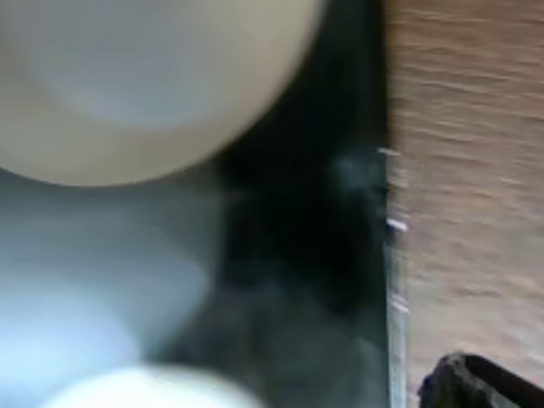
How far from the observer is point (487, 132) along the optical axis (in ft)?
0.39

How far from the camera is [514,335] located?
13.5 centimetres

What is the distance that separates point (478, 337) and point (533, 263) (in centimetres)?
1.4

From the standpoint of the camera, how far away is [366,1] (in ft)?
0.35

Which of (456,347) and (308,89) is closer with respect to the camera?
(308,89)

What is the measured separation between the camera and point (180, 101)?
4.08 inches

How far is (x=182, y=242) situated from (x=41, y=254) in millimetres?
20

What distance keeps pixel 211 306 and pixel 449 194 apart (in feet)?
0.13

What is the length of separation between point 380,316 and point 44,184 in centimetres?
5.5

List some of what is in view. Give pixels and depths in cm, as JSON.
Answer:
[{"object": "phone", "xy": [118, 273], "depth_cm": 11.1}]

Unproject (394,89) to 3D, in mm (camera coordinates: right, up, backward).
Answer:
(16, 16, -114)

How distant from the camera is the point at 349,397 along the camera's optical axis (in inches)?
5.11

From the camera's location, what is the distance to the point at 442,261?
0.13m

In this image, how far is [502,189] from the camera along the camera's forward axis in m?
0.12

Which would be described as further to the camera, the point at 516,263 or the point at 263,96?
the point at 516,263

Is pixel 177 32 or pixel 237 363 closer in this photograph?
pixel 177 32

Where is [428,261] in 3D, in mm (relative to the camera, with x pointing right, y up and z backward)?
(22, -8, -126)

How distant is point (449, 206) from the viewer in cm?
12.3
